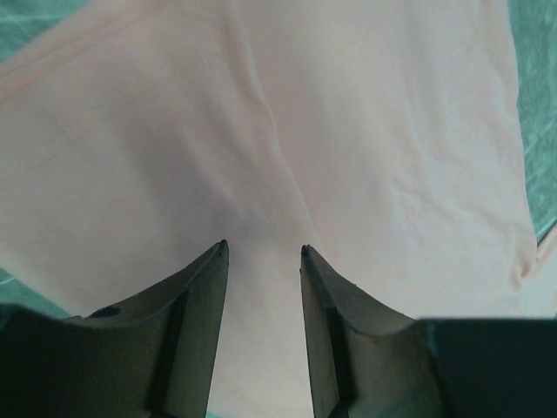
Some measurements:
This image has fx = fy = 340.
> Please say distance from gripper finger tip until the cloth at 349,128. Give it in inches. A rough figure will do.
4 inches
